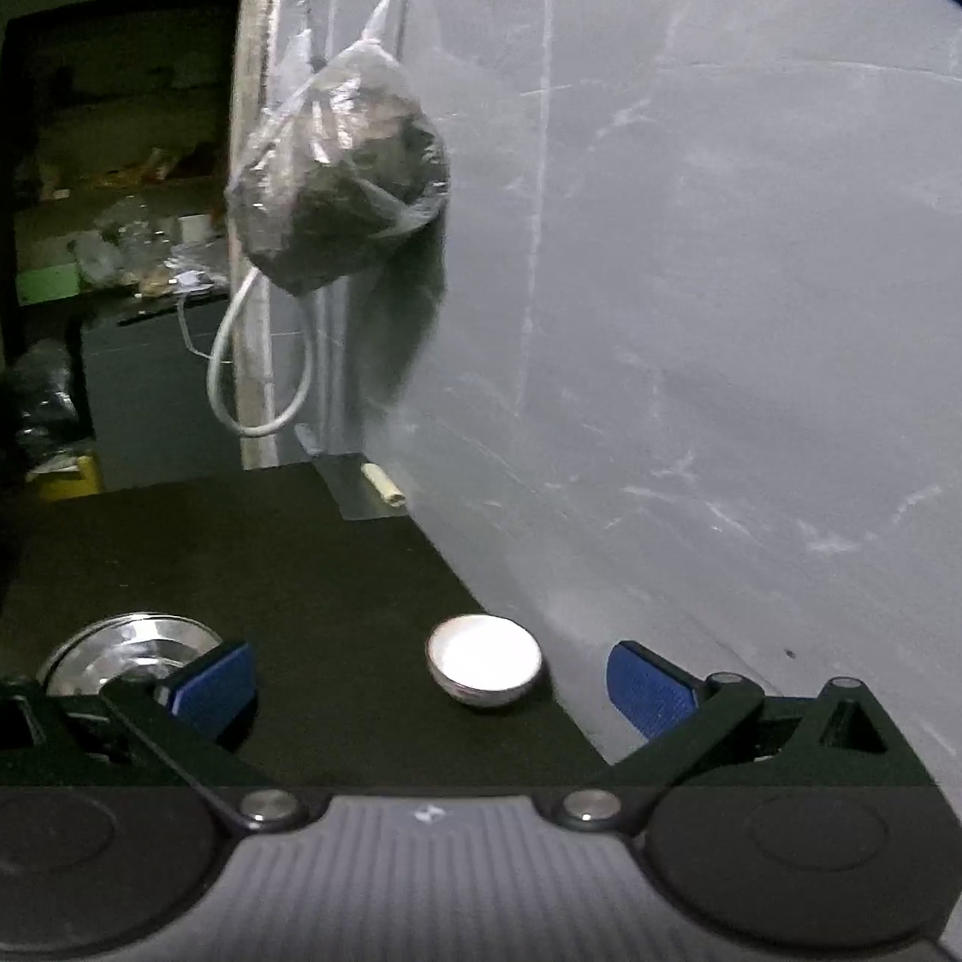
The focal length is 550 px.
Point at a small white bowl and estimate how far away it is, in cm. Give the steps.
Pixel: (484, 659)
Opposite edges: (426, 661), (544, 661)
Apparent size = 544 − 426 = 118 px
True size ≈ 8.9 cm
Depth = focal length × true size / apparent size = 550 × 8.9 / 118 = 41.5 cm
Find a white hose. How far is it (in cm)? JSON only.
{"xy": [219, 355], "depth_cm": 75.5}
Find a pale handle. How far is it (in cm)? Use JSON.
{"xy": [385, 486], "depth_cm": 67.2}
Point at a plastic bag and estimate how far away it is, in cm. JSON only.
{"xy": [343, 196], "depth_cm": 41.9}
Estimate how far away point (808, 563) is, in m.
0.21
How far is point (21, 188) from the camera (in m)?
1.32
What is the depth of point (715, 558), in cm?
26.0
